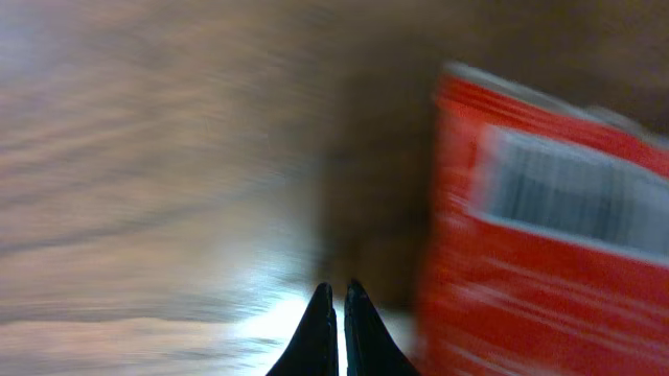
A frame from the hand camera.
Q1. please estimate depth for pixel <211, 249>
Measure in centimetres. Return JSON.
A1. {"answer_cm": 11.0}

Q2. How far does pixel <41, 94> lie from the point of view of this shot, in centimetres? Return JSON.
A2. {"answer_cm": 11.4}

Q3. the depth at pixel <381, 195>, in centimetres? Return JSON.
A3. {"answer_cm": 9.9}

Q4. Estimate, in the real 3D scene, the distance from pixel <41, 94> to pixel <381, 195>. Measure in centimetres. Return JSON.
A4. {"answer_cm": 11.8}

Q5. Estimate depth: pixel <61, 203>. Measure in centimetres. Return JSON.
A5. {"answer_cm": 11.8}

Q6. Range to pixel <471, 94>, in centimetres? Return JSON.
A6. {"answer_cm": 9.1}

